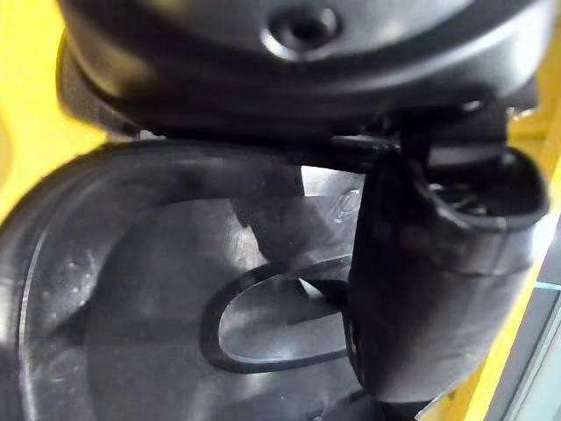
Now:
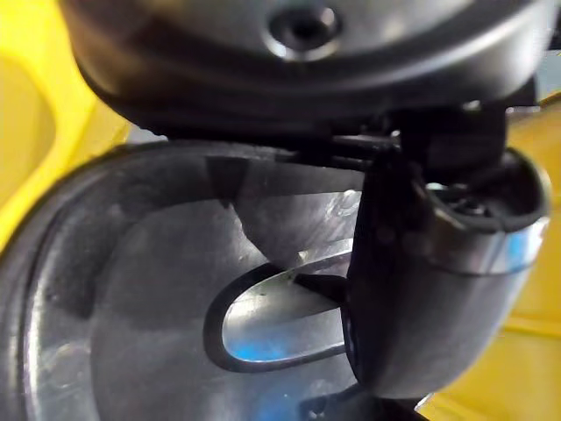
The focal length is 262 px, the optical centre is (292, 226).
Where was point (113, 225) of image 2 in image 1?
on the gripper
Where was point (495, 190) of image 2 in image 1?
on the gripper
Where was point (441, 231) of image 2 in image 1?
on the gripper
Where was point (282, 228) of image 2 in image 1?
moved
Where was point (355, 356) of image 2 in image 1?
on the gripper
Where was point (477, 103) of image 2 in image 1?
on the gripper
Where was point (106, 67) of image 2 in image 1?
on the gripper
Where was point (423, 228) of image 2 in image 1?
on the gripper
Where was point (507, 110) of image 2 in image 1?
on the gripper
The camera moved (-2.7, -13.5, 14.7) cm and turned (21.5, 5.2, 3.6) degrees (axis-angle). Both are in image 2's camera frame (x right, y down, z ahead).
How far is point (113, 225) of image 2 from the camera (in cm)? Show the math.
In image 1: it moves with the camera, so can't triangulate
Estimated depth: about 6.3 cm
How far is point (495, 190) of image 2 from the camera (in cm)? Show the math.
In image 1: it moves with the camera, so can't triangulate
Estimated depth: about 4.6 cm
